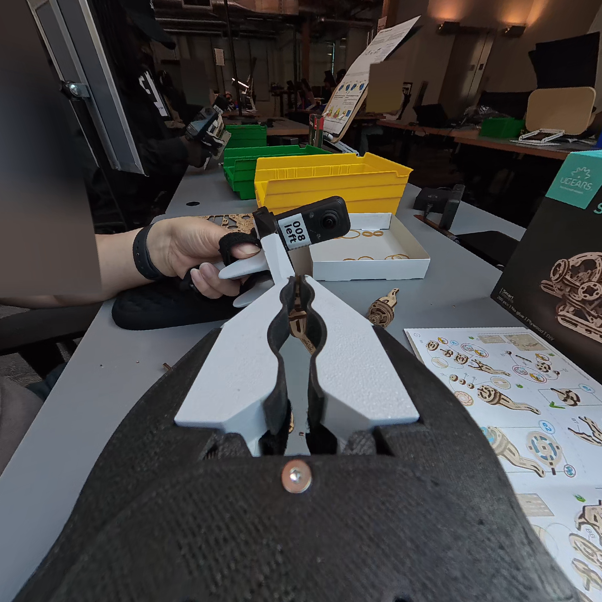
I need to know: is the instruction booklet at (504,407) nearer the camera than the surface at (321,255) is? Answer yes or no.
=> yes
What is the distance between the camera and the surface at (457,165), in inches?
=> 90 in.
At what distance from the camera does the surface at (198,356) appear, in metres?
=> I'd estimate 0.08 m.
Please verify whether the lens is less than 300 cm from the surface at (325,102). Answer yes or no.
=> no
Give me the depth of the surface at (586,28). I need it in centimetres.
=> That's 373 cm.
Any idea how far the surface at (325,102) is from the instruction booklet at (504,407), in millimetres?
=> About 5650 mm.
